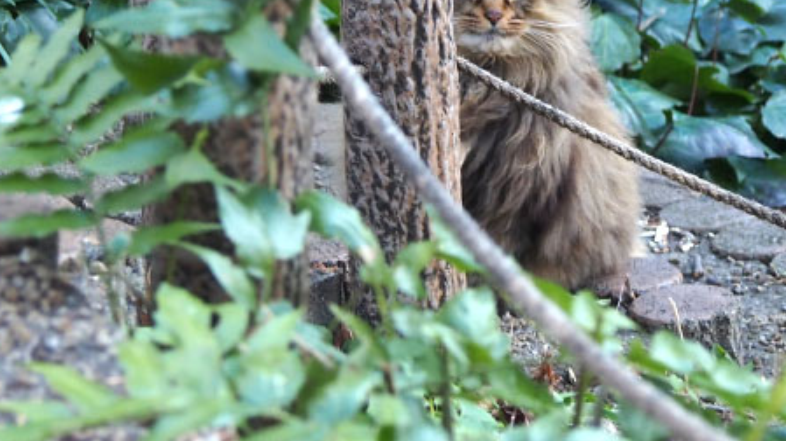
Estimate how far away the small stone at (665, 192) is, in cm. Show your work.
Edges: (642, 172), (690, 196)
Physical size ≈ 15.8 cm
Apparent size = sqrt((690 - 642)^2 + (196 - 172)^2) = 54 px
Focal length ≈ 2590 px
Distance from the camera = focal length * physical size / apparent size = 2590 * 15.8 / 54 = 757.8 cm
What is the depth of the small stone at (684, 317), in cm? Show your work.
Edges: (628, 304), (742, 342)
Physical size ≈ 25.2 cm
Apparent size = sqrt((742 - 628)^2 + (342 - 304)^2) = 120 px
Distance from the camera = focal length * physical size / apparent size = 2590 * 25.2 / 120 = 543.9 cm
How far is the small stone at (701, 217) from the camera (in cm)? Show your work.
Edges: (659, 211), (754, 218)
Physical size ≈ 26.8 cm
Apparent size = sqrt((754 - 659)^2 + (218 - 211)^2) = 95 px
Distance from the camera = focal length * physical size / apparent size = 2590 * 26.8 / 95 = 730.7 cm
